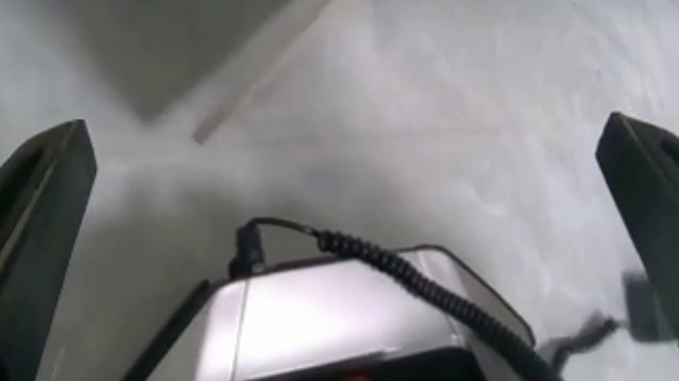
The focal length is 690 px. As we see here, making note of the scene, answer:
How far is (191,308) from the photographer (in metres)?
0.60

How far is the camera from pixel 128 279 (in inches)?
31.58

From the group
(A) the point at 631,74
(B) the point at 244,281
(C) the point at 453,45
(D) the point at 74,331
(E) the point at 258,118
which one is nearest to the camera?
(B) the point at 244,281

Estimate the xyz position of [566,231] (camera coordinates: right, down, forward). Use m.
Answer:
(0.351, 0.063, 1.086)

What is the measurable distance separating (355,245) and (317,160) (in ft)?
0.98

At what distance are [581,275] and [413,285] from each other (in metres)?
0.52

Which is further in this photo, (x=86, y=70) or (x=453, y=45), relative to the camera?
(x=453, y=45)

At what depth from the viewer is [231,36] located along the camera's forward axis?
0.91 m

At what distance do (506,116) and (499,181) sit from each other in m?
0.11

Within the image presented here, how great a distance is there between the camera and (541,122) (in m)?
1.10

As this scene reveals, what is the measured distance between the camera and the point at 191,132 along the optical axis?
86.4cm

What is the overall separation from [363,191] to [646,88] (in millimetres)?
587

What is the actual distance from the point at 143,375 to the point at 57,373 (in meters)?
0.23

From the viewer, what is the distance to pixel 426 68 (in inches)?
40.54

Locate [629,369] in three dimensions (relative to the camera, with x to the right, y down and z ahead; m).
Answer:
(0.447, 0.276, 1.088)

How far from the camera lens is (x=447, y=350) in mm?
679

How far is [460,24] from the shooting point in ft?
3.50

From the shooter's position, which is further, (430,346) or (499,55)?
(499,55)

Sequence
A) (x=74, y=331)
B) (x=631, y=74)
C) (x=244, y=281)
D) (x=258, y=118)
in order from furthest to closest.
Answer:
(x=631, y=74) → (x=258, y=118) → (x=74, y=331) → (x=244, y=281)

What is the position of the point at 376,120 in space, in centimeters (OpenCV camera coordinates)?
(5.1, -10.1, 97.9)

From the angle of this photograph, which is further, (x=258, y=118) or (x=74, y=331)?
(x=258, y=118)

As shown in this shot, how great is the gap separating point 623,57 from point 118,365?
95.6 centimetres

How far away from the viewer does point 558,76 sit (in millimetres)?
1131
